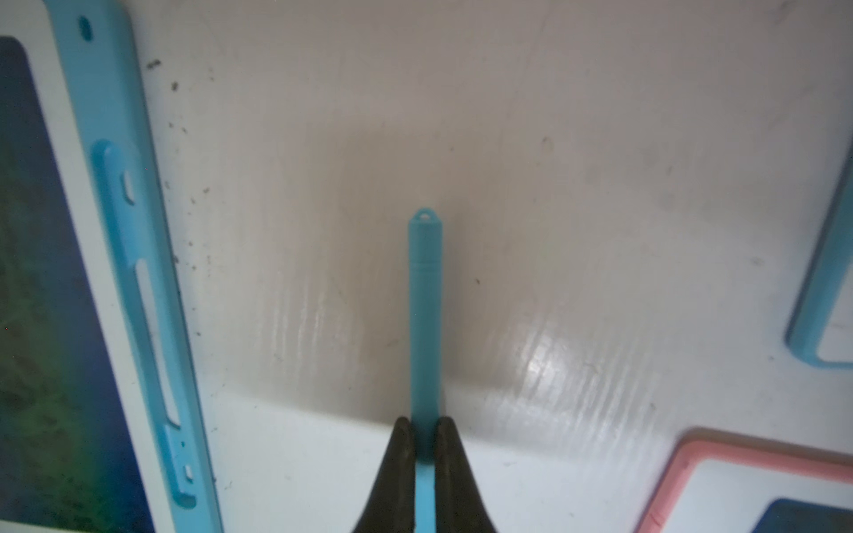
<question>Does the hand have to go higher or lower in its camera image to point at the blue stylus at (424, 224)?</question>
<answer>up</answer>
<question>What forward distance along the tool axis separates the fingertips from the blue stylus at (424, 224)?</question>
<answer>~10 millimeters</answer>
